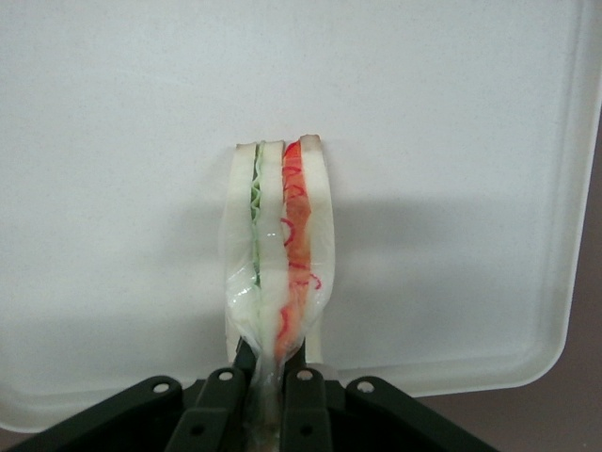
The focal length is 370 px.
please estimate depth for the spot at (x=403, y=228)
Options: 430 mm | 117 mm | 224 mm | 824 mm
224 mm
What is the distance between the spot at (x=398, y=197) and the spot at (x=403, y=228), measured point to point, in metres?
0.020 m
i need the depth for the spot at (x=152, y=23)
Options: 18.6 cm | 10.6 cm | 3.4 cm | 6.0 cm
18.6 cm
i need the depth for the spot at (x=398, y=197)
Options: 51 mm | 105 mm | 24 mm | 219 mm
219 mm
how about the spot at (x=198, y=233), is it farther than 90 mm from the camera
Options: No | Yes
Yes
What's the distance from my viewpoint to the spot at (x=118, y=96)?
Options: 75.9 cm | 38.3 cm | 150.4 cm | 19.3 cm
19.3 cm
